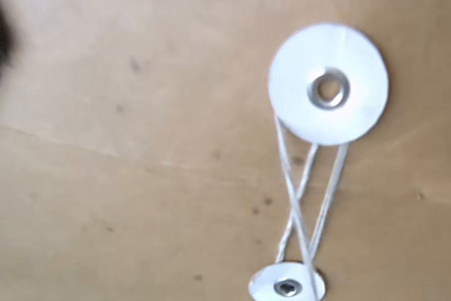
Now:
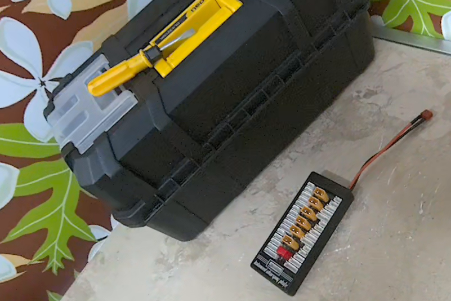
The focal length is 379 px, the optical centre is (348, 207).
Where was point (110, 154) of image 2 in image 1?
hidden
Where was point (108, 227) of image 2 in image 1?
hidden
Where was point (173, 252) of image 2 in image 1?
hidden
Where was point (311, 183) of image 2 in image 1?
hidden
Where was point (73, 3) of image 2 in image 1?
hidden
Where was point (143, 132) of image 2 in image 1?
hidden
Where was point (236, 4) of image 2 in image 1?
hidden
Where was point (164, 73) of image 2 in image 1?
hidden
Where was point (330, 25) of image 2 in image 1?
hidden
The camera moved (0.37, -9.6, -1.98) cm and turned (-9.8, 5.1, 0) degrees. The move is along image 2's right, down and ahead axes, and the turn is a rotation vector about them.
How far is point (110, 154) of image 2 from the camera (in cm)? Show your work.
Match in image 1: hidden, so can't triangulate
Estimated depth ~ 40.2 cm
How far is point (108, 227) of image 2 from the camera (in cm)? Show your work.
Match in image 1: hidden, so can't triangulate
Estimated depth ~ 65.6 cm
